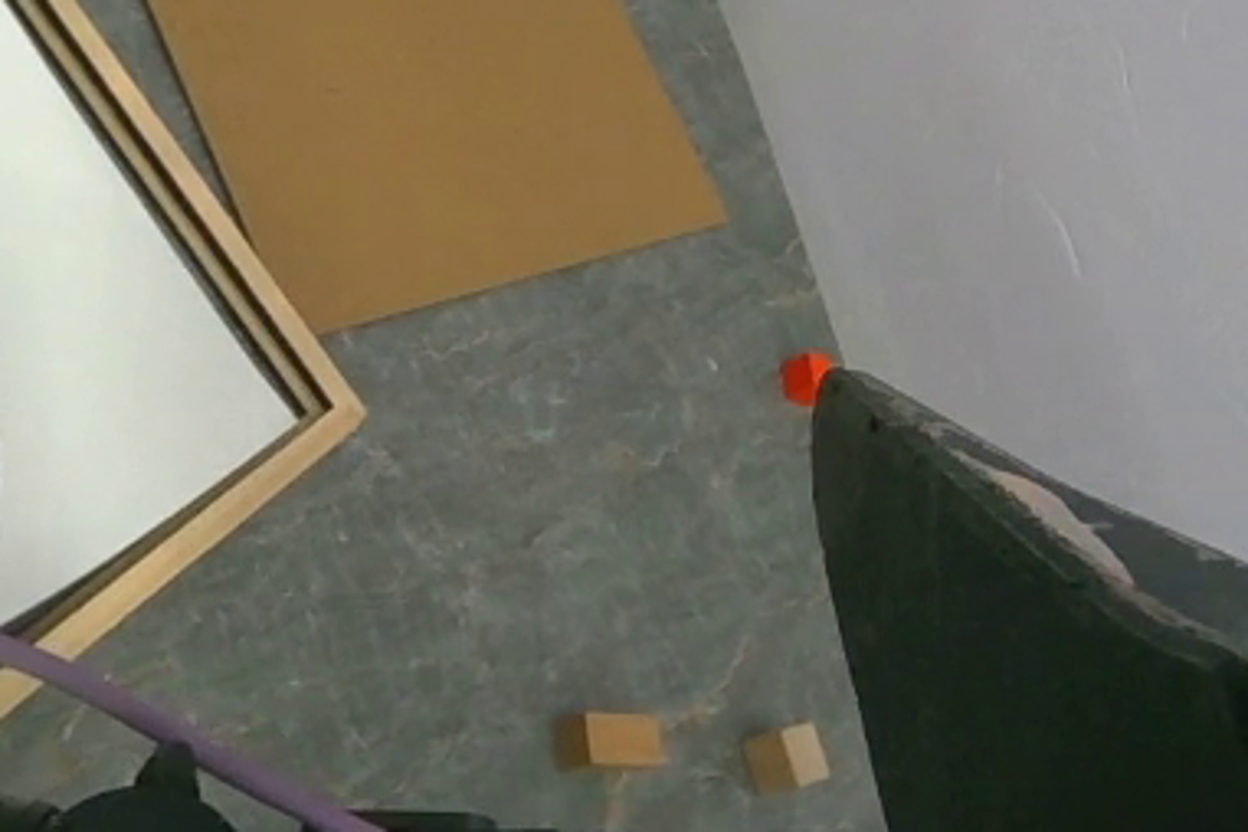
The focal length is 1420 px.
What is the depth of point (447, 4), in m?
0.92
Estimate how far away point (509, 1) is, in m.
0.96
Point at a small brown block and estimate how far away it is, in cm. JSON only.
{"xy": [610, 738], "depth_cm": 70.5}
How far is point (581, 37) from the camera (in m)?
0.99
